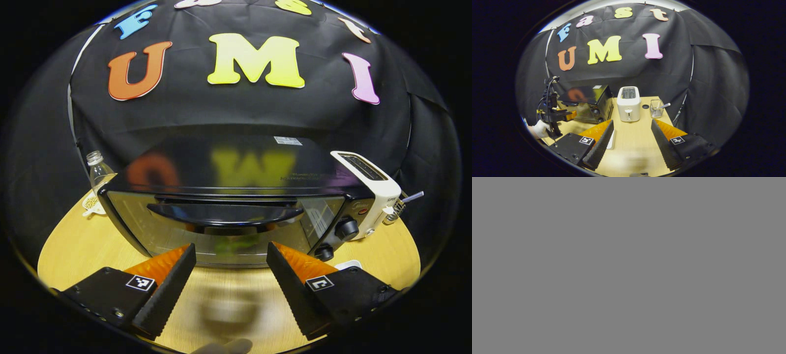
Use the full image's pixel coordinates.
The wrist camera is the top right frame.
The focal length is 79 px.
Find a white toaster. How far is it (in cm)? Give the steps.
Position in the image: (629, 104)
Endpoints: (616, 104), (640, 104)
Size in the image = 640 - 616 = 24 px
Real size ≈ 11.3 cm
Distance = focal length × real size / size in the image = 79 × 11.3 / 24 = 37.2 cm
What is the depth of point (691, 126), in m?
0.572
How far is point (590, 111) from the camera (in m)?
0.340
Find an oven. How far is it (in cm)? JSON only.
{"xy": [587, 103], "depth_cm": 31.8}
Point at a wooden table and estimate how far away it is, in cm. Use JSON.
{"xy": [633, 142], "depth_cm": 29.1}
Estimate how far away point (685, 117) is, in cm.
73.1
